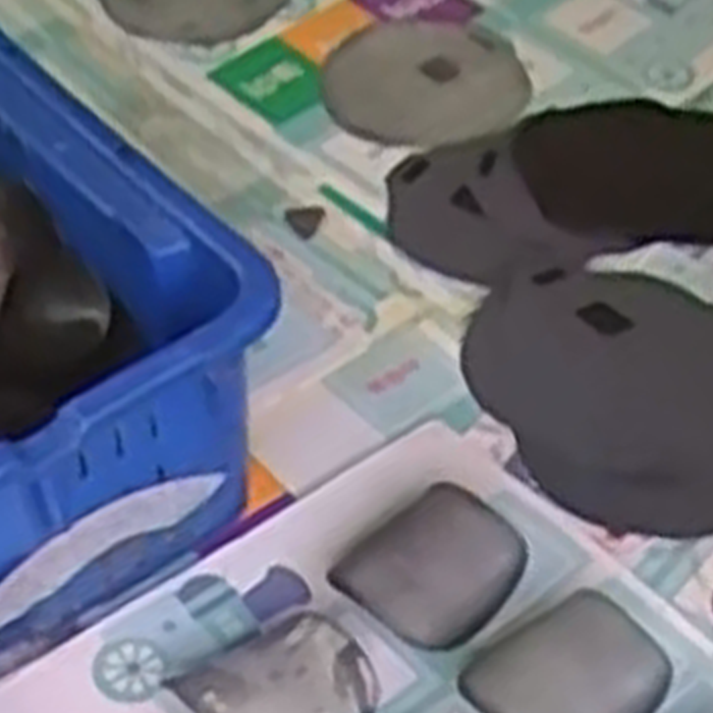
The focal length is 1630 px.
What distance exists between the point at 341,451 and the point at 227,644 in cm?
18.6

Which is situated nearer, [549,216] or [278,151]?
[549,216]

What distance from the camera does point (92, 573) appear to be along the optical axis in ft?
2.884

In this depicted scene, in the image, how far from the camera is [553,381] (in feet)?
3.403

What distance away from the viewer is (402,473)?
38.23 inches

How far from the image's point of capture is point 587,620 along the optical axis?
2.814 ft

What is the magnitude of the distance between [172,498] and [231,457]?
0.039 meters

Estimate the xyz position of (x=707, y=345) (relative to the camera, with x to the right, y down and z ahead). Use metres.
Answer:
(0.224, -0.007, 1.038)

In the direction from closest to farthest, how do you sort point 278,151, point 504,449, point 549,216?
point 504,449 < point 549,216 < point 278,151

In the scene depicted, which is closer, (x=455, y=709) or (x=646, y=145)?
(x=455, y=709)

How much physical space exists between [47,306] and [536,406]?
1.017ft

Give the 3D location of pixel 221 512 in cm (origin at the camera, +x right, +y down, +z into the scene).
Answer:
(-7.7, 8.9, 92.6)

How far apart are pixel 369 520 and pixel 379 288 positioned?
0.208 metres

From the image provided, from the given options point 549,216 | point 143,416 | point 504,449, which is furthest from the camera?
point 549,216

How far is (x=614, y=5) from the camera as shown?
53.10 inches

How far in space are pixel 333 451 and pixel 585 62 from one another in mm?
445

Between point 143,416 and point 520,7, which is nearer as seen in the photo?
point 143,416

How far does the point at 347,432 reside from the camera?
3.404ft

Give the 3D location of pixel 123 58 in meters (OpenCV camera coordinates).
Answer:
(-0.181, -0.230, 1.302)

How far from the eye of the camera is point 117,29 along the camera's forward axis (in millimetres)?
1337

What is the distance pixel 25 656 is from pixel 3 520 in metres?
0.126

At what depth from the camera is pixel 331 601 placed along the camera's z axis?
0.899m

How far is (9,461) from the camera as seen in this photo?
763mm
